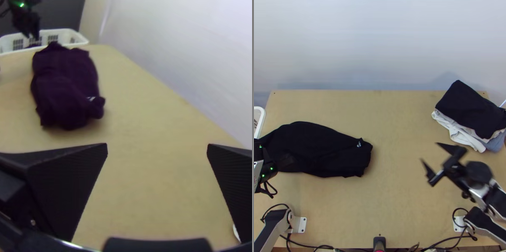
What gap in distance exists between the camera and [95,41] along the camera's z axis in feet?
4.128

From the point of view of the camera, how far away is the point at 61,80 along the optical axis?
353mm

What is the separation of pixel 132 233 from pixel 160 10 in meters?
0.905

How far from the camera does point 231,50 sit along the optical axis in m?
0.466

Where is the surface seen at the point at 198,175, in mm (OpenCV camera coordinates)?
(162, 119, 334)

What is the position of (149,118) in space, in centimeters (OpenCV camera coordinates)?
(6.7, -2.2, 45.4)

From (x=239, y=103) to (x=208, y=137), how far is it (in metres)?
0.236

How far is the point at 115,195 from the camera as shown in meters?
0.274

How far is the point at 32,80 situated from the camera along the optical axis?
1.523 ft

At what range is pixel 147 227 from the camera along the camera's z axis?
0.777 feet

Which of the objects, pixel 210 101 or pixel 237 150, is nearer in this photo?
pixel 237 150

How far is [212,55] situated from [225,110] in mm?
240

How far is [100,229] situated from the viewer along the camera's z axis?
223mm

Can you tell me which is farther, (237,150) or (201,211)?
(201,211)

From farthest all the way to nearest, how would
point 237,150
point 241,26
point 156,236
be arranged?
point 241,26, point 156,236, point 237,150

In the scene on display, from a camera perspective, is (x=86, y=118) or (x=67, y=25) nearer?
(x=86, y=118)

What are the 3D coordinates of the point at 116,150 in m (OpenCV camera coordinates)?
(-0.021, 0.054, 0.351)

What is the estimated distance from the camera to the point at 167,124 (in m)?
0.453

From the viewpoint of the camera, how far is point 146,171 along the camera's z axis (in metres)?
0.324

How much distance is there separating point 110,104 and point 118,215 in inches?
12.18

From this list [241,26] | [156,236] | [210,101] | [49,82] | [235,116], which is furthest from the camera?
[210,101]

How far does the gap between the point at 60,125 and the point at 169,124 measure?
0.296 metres

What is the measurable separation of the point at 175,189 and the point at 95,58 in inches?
24.61
